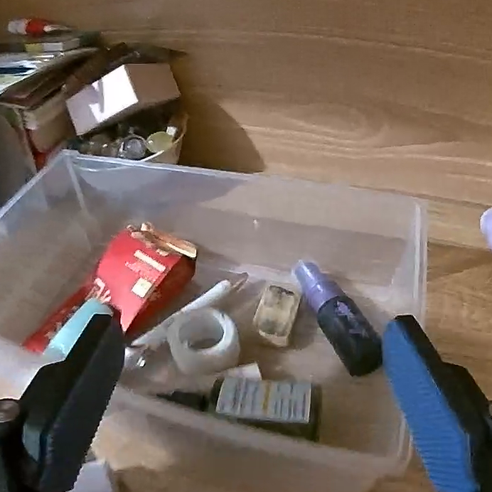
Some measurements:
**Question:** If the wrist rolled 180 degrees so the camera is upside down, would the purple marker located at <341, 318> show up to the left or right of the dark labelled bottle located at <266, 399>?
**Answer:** left

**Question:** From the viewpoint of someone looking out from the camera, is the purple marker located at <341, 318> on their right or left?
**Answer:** right

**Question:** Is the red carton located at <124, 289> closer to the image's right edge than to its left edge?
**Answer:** no

